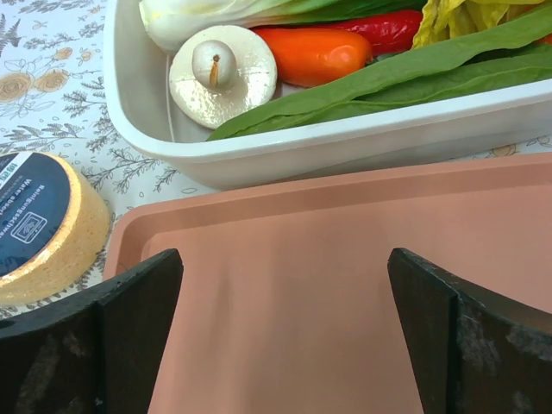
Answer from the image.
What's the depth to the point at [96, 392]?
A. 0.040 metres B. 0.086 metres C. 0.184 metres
B. 0.086 metres
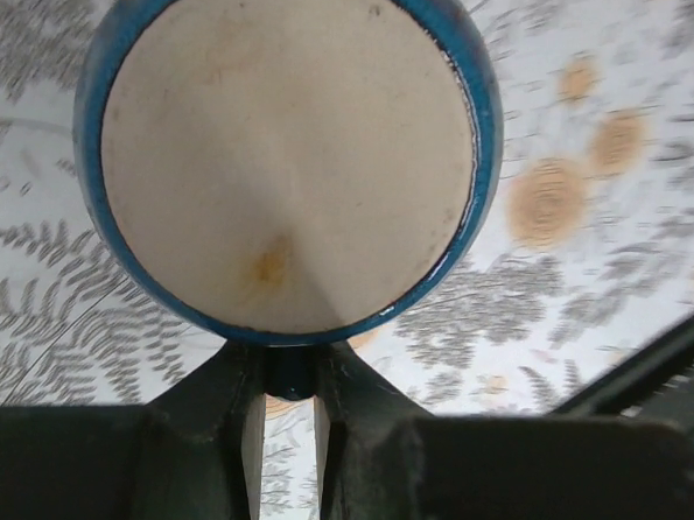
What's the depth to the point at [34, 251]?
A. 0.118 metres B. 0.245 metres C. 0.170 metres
C. 0.170 metres
